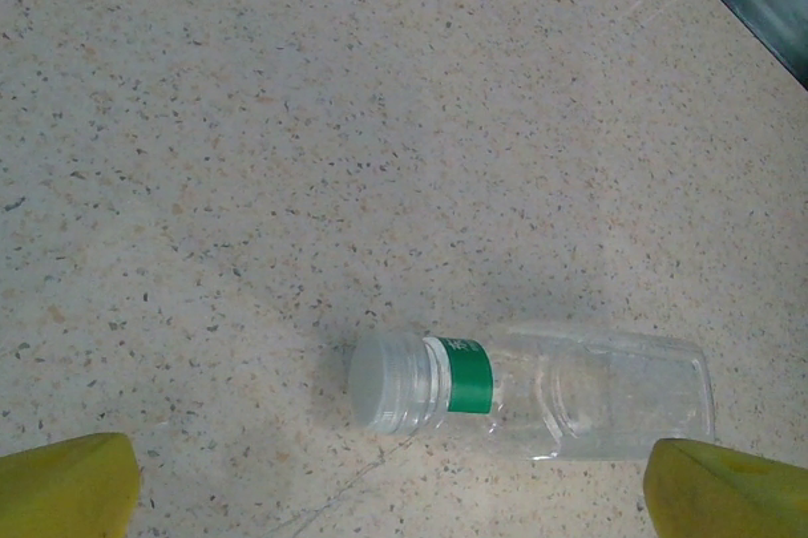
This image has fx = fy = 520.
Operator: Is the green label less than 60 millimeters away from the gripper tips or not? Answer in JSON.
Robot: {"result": false}
